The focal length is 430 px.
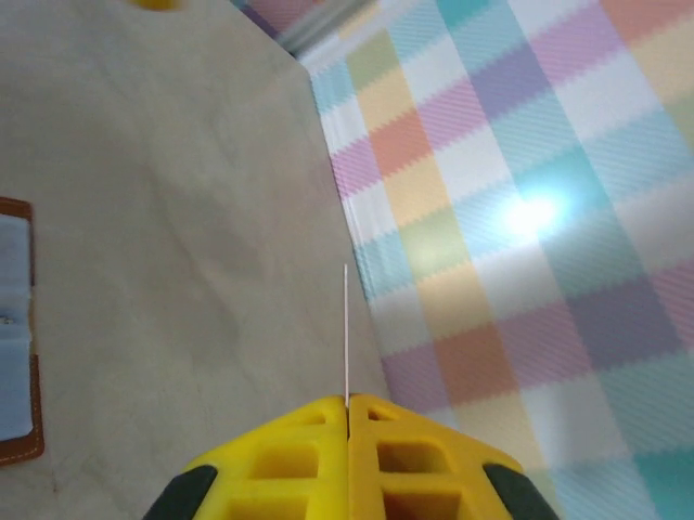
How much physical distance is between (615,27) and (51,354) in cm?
68.9

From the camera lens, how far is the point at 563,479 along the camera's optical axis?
478 mm

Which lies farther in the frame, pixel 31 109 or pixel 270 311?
pixel 270 311

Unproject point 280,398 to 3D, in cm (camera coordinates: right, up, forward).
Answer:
(-6.0, -13.3, 41.4)

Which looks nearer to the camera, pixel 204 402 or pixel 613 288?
pixel 204 402

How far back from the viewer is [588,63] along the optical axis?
1.779 feet

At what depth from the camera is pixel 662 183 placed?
1.567ft

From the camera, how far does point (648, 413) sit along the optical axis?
1.469ft

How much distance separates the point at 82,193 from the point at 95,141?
0.180 ft

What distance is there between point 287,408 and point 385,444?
14.55 inches

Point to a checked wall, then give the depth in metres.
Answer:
(510, 217), 0.561 metres

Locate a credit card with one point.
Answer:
(346, 325)

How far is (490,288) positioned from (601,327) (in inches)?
5.20

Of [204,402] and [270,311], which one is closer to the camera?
[204,402]

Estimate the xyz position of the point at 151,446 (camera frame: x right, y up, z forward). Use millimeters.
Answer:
(-131, -128, 291)

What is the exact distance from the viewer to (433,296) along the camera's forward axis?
598mm

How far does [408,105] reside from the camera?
677 millimetres

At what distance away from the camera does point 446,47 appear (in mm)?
660

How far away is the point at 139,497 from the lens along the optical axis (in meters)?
0.27
